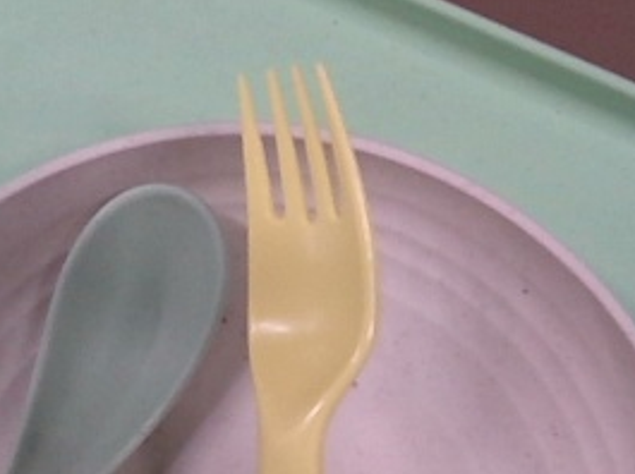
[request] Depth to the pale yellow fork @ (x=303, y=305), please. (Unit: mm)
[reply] 164mm
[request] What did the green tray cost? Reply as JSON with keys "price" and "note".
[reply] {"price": null, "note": "can't tell the price from a photo"}
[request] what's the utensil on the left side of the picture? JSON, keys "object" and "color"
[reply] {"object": "spoon", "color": "grey-green"}
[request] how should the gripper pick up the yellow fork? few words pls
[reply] By the handle, not the tines
